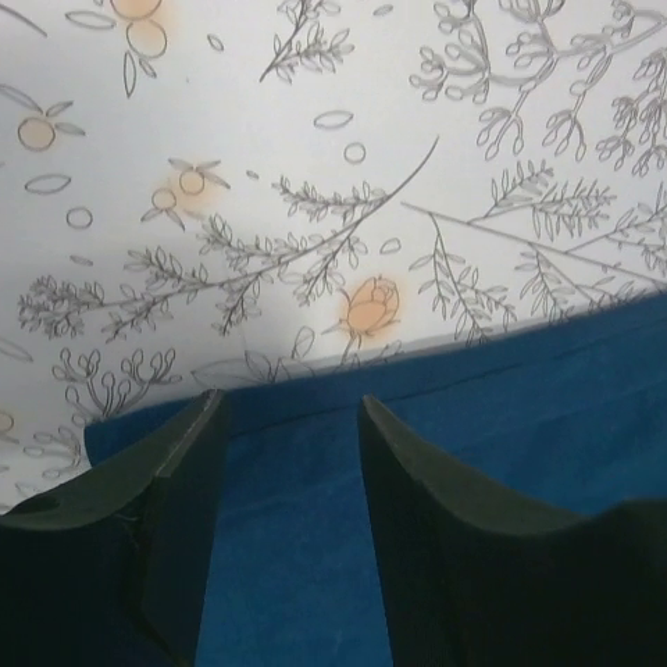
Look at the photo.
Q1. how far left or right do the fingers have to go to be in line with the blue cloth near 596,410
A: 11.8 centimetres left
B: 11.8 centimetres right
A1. B: 11.8 centimetres right

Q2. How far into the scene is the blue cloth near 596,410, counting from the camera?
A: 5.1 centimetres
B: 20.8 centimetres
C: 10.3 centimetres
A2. B: 20.8 centimetres

